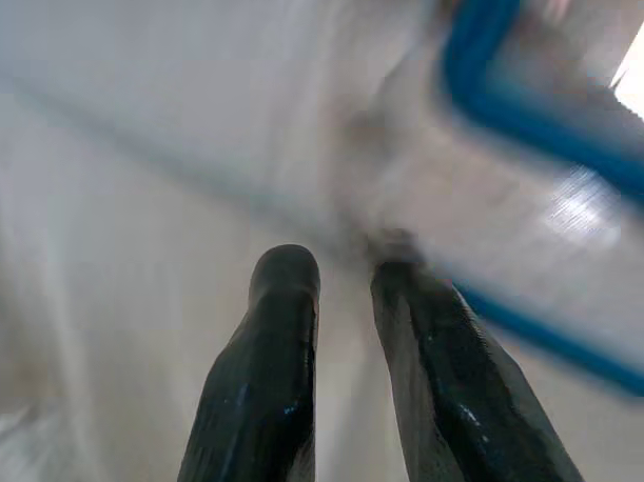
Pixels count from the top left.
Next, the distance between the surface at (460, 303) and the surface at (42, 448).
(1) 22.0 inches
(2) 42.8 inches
2
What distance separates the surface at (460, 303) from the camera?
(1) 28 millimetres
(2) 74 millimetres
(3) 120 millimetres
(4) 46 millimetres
2
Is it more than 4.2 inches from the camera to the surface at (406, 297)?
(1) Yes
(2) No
2
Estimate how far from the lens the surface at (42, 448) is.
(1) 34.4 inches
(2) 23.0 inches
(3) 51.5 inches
1
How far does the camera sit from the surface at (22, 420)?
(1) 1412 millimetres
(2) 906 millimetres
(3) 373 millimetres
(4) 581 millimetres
2
